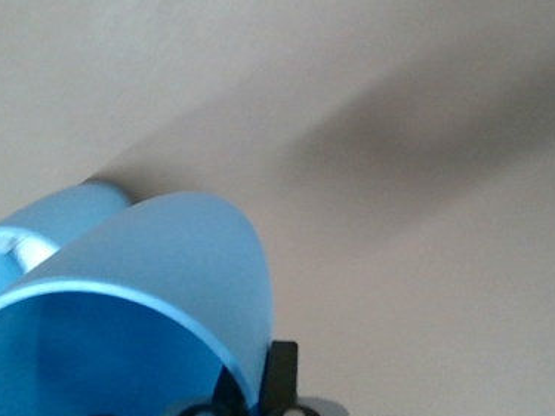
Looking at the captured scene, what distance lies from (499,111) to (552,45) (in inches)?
1.93

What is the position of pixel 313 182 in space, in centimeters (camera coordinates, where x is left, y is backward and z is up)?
(-2.4, -38.2, 1.7)

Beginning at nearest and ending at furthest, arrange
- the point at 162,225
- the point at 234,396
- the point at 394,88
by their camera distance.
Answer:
the point at 234,396
the point at 162,225
the point at 394,88

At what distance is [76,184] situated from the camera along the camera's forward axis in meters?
0.410

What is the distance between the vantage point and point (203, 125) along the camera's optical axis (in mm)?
378

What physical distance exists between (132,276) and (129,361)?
0.274 feet

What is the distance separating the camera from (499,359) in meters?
0.415

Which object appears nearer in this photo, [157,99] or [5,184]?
[157,99]

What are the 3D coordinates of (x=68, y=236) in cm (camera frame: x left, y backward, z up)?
(11.7, -32.9, -1.5)

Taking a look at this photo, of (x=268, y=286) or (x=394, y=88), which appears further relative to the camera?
(x=394, y=88)

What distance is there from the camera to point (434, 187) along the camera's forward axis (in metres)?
0.371

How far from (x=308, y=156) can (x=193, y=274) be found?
0.791 feet

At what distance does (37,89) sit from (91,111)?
3.9 centimetres

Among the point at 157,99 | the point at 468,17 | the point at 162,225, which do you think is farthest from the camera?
the point at 157,99

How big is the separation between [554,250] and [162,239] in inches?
12.20

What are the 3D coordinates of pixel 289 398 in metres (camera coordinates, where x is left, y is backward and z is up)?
(-0.003, -0.131, -0.043)

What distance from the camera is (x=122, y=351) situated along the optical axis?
20.6cm

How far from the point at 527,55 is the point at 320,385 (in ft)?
0.921

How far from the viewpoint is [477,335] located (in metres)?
0.410

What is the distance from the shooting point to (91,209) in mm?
359

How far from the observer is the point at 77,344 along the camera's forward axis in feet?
0.640

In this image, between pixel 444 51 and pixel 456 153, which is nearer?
pixel 444 51

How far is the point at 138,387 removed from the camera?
7.91 inches
